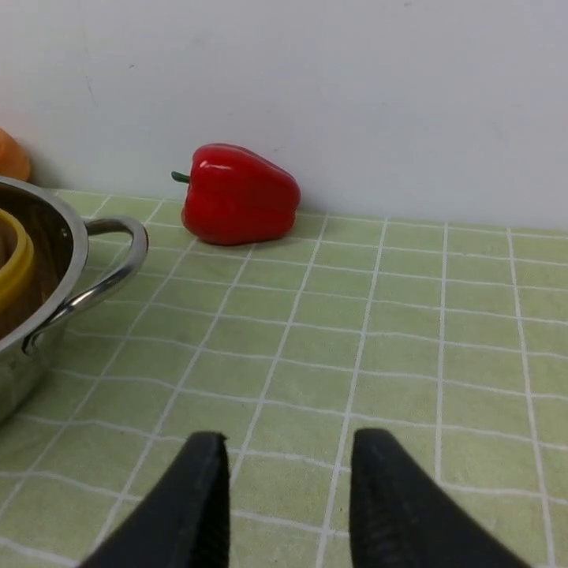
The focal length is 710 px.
the pepper width estimate	8.7 centimetres
